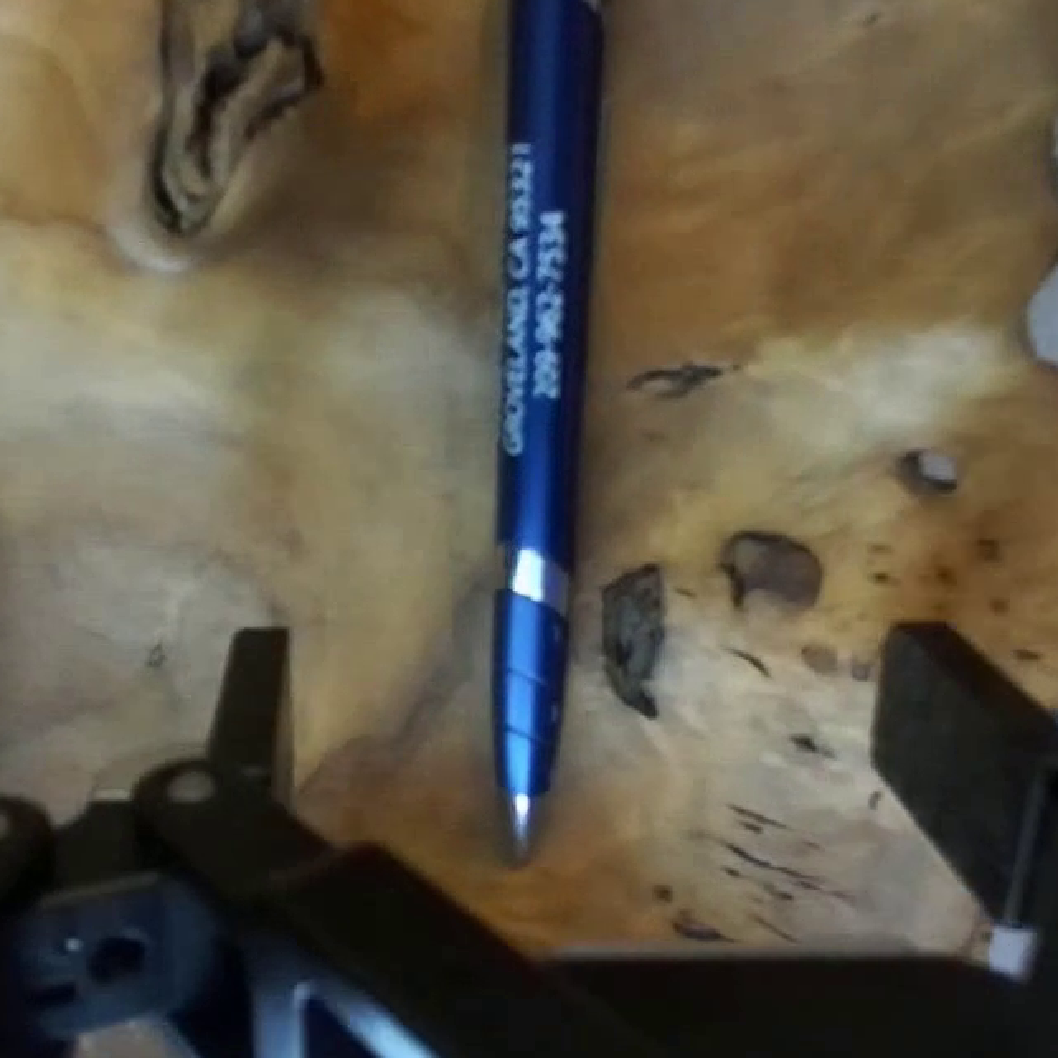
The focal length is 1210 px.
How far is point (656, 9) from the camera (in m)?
0.14
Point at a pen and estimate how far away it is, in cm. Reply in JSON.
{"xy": [537, 505], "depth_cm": 16.5}
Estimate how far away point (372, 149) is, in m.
0.14
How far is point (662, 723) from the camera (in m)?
0.18
